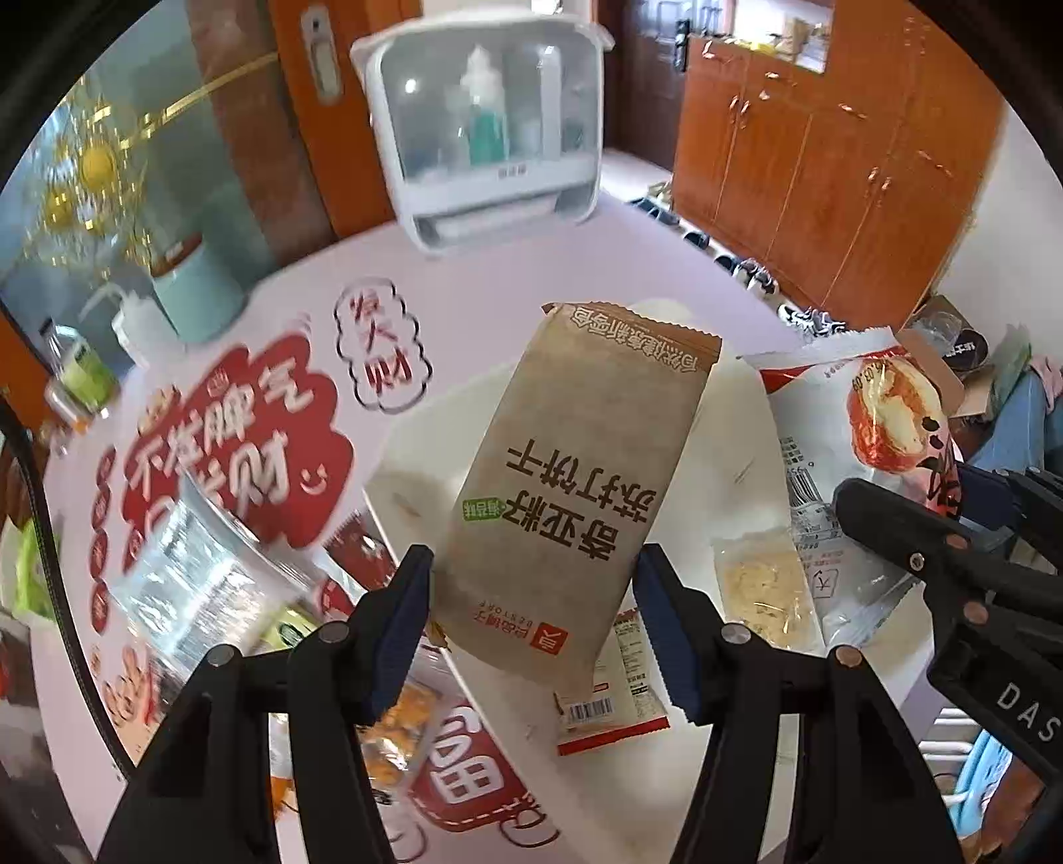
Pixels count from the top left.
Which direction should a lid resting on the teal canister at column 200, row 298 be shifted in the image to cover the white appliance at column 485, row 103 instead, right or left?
right
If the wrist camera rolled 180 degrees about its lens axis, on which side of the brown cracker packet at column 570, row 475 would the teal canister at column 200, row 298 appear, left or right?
right
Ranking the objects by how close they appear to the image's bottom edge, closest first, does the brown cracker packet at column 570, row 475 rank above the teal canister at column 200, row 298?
yes
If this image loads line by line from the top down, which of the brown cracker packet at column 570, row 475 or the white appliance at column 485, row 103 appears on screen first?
the white appliance
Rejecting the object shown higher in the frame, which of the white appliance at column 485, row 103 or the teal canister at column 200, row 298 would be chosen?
the teal canister
